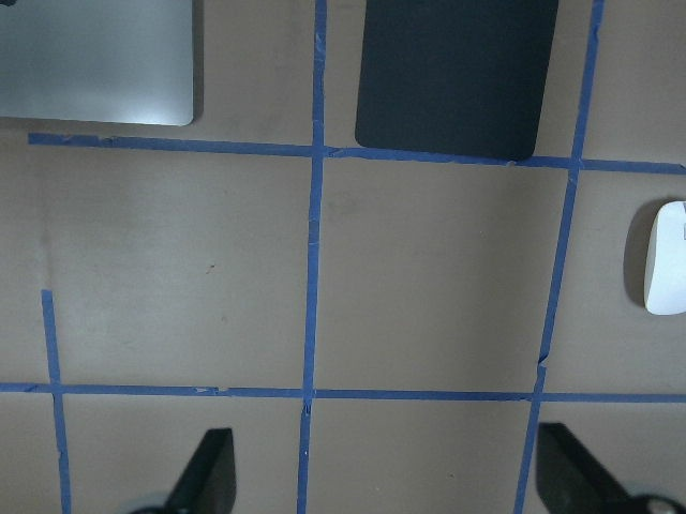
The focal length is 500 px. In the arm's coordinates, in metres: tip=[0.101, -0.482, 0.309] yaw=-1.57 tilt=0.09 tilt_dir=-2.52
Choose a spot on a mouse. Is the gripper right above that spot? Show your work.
Mouse: at (667, 258)
Where the gripper would land: (341, 257)
Offset right in the picture ≈ 0.306 m
Offset up in the picture ≈ -0.006 m
Picture right, in the arm's axes = (cos(yaw), sin(yaw)) = (cos(-1.57), sin(-1.57)) = (0.001, -1.000)
Picture up, in the arm's axes = (-sin(yaw), cos(yaw)) = (1.000, 0.001)
Move = offset right × picture right + offset up × picture up = 0.306 × (0.001, -1.000) + (-0.006) × (1.000, 0.001) = (-0.006, -0.306) m
Goal = tip + move = (0.101, -0.482) + (-0.006, -0.306) = (0.095, -0.788) m
Distance to move = √((-0.006)² + (-0.306)²) = 0.306 m
Lined up (within 0.02 m)? 0.306 ≥ 0.02, so no
